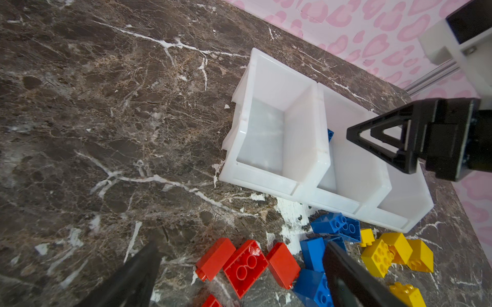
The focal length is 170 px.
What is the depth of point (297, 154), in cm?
26.4
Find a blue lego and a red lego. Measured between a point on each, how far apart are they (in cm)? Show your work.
Blue lego: pixel (311, 290), depth ≈ 20.8 cm
Red lego: pixel (246, 264), depth ≈ 19.8 cm
Gap across the image ≈ 8.6 cm
Depth gap = 20.8 − 19.8 = 1.0 cm
Total distance = √(gap across the image² + depth gap²) = √(8.6² + 1.0²) = 8.7 cm
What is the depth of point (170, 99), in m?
0.261
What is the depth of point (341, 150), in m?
0.339
